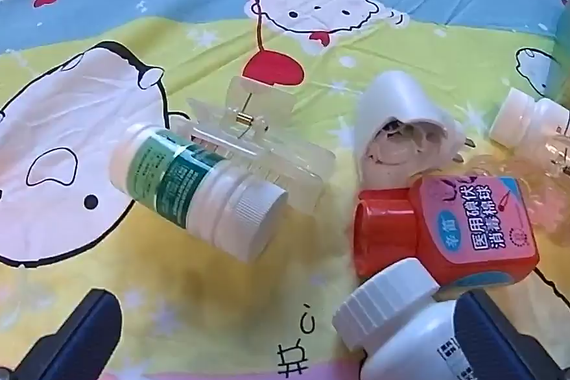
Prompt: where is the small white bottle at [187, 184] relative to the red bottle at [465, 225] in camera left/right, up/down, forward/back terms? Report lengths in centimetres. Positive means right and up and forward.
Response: -11.9, 1.8, 0.6

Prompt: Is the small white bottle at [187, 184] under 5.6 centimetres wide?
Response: Yes

